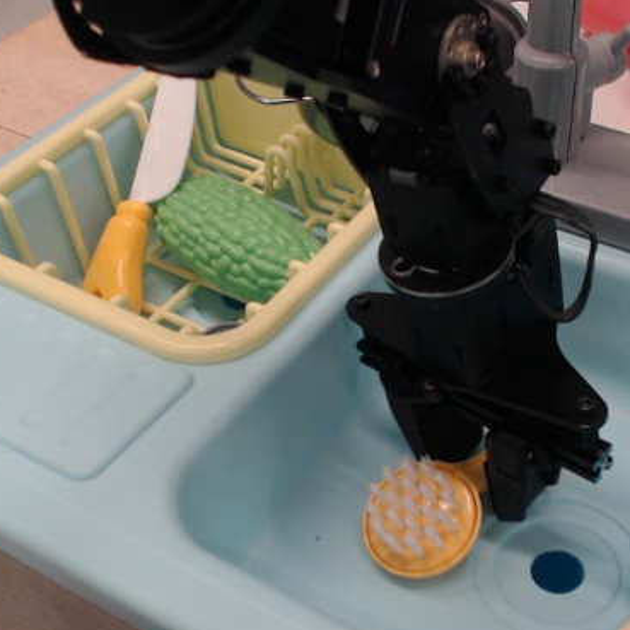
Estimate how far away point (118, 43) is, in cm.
18.1
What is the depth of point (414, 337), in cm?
32.5
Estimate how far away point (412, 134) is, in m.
0.281
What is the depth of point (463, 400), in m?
0.345
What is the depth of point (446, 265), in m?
0.289
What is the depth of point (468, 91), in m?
0.245
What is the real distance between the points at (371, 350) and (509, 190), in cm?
10.7
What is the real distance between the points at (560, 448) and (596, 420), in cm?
2.3
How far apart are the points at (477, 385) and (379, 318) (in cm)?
4.9
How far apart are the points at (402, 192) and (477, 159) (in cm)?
2.7
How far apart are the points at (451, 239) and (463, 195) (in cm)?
1.3
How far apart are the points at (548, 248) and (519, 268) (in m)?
0.015
